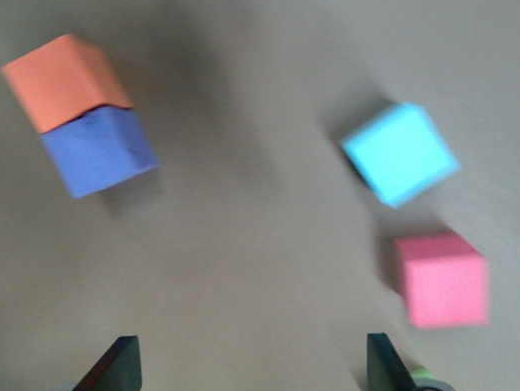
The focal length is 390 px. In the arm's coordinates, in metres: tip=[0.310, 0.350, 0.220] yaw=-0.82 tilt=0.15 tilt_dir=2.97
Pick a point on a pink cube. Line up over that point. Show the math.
Pink cube: pixel (444, 271)
Where the gripper would land: (294, 212)
Offset right in the picture ≈ 0.127 m
Offset up in the picture ≈ -0.032 m
Picture right, in the arm's axes = (cos(yaw), sin(yaw)) = (cos(-0.82), sin(-0.82)) = (0.682, -0.731)
Picture up, in the arm's axes = (-sin(yaw), cos(yaw)) = (0.731, 0.682)
Move = offset right × picture right + offset up × picture up = 0.127 × (0.682, -0.731) + (-0.032) × (0.731, 0.682) = (0.063, -0.115) m
Goal = tip + move = (0.310, 0.350) + (0.063, -0.115) = (0.373, 0.235) m
Distance to move = √(0.063² + (-0.115)²) = 0.131 m
Already lined up (within 0.02 m)? 0.131 ≥ 0.02, so no
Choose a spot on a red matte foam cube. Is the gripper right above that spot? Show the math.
Red matte foam cube: pixel (65, 78)
Where the gripper would land: (294, 212)
Offset right in the picture ≈ -0.180 m
Offset up in the picture ≈ 0.123 m
Picture right, in the arm's axes = (cos(yaw), sin(yaw)) = (cos(-0.82), sin(-0.82)) = (0.682, -0.731)
Picture up, in the arm's axes = (-sin(yaw), cos(yaw)) = (0.731, 0.682)
Move = offset right × picture right + offset up × picture up = -0.180 × (0.682, -0.731) + 0.123 × (0.731, 0.682) = (-0.033, 0.215) m
Goal = tip + move = (0.310, 0.350) + (-0.033, 0.215) = (0.277, 0.565) m
Distance to move = √((-0.033)² + 0.215²) = 0.218 m
Lined up (within 0.02 m)? 0.218 ≥ 0.02, so no
